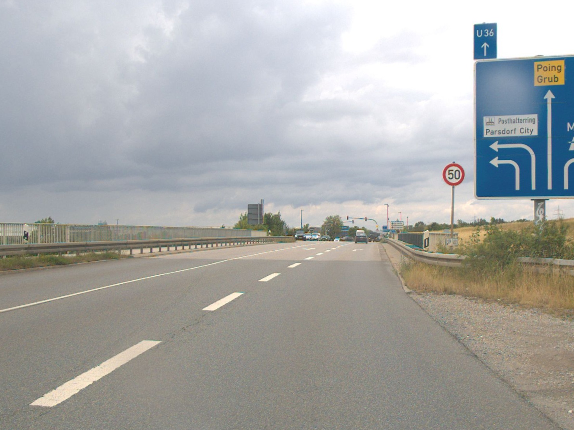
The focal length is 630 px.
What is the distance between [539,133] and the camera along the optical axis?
52.5ft

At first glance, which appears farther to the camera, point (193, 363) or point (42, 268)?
point (42, 268)

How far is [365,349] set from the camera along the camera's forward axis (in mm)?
7639

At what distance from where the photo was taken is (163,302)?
1205 centimetres

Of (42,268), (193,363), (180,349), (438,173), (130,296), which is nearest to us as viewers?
(193,363)

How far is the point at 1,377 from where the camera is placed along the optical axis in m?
6.09

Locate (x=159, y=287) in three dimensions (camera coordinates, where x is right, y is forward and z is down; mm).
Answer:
(-2965, 14685, 1607)

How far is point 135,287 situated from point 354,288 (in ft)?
16.8

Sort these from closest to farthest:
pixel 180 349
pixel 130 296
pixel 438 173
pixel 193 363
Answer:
pixel 193 363 < pixel 180 349 < pixel 130 296 < pixel 438 173

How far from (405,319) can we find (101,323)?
15.4ft

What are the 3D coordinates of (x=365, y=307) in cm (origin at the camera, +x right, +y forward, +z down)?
(144, 1156, 162)

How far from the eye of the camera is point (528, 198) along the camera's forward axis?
16.4m

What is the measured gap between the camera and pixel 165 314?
10468mm

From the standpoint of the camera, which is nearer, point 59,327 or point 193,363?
point 193,363

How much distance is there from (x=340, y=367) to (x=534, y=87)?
1135 cm

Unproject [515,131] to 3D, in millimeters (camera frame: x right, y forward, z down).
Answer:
(5919, 16171, -2063)

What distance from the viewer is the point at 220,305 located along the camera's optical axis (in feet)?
38.4

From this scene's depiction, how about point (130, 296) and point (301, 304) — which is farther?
point (130, 296)

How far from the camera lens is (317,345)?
7780 millimetres

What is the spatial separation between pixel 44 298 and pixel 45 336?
4.37 meters

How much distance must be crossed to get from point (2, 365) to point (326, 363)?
11.1 feet

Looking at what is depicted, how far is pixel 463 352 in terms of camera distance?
24.2 ft

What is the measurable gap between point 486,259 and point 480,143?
3882 millimetres
